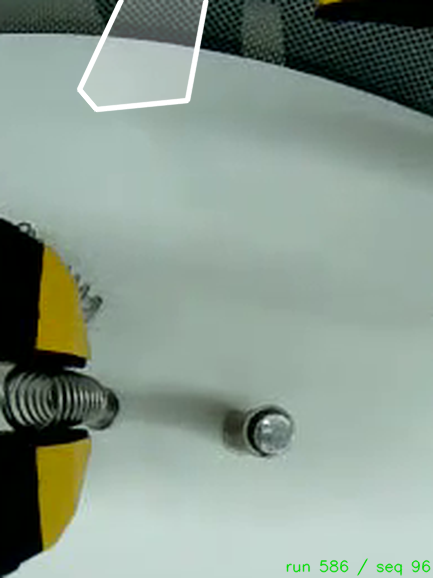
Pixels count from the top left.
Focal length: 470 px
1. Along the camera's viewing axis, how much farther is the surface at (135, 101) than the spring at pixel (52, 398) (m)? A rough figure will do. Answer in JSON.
{"answer_m": 0.12}
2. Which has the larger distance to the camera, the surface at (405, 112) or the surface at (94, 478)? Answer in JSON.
{"answer": "surface at (405, 112)"}
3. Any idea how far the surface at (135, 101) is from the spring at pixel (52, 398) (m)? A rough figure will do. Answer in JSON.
{"answer_m": 0.17}
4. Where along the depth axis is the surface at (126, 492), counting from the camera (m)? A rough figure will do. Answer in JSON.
{"answer_m": 0.17}
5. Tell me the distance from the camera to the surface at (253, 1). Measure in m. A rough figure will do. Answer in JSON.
{"answer_m": 0.26}
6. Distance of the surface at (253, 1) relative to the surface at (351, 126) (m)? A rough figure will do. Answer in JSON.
{"answer_m": 0.11}
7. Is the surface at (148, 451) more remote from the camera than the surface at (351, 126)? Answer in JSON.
{"answer": false}
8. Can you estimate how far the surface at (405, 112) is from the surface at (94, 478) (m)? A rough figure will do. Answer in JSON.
{"answer_m": 0.25}
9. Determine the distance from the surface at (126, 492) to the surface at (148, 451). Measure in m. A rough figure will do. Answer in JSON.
{"answer_m": 0.02}
